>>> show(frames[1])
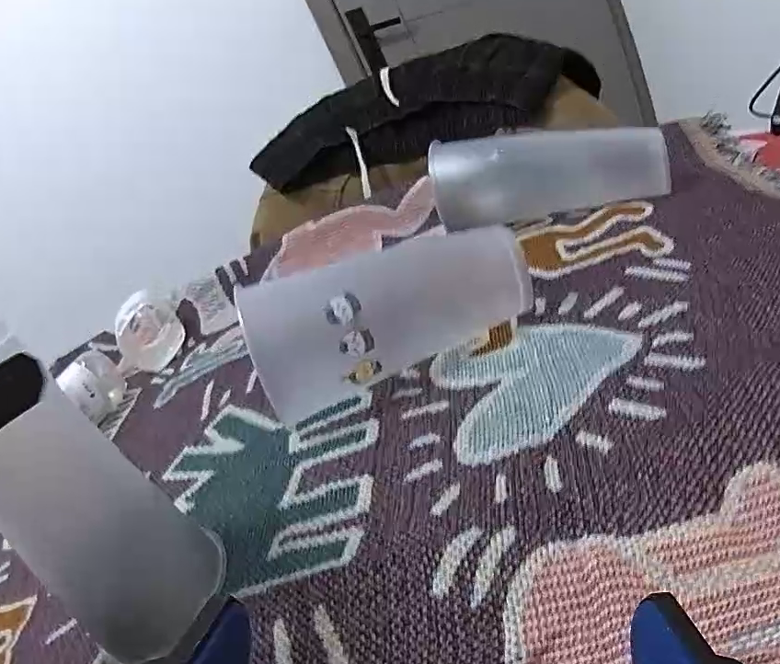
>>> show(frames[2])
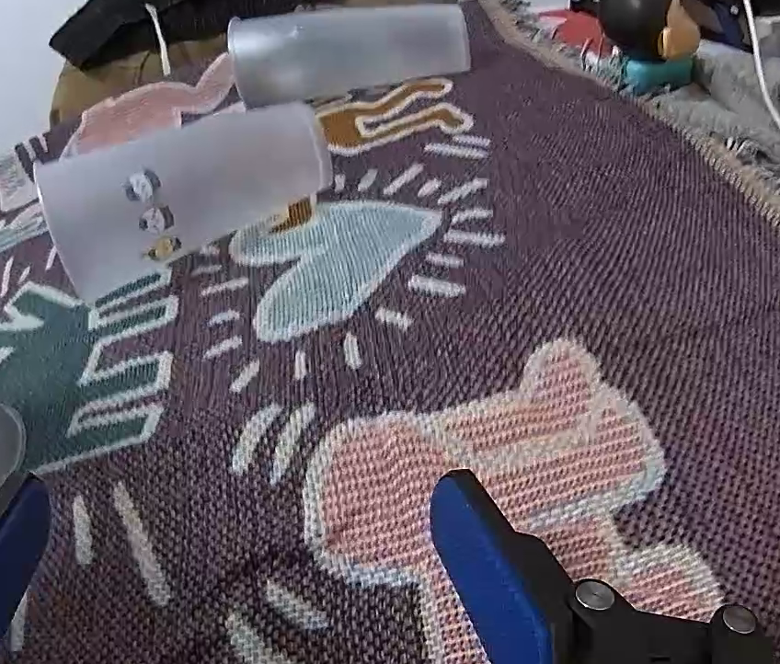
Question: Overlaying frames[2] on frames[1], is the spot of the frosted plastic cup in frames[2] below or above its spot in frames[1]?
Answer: above

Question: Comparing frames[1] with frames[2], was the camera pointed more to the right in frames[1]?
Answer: no

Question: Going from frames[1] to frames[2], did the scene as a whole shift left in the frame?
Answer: yes

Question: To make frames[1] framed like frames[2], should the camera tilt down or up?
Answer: down

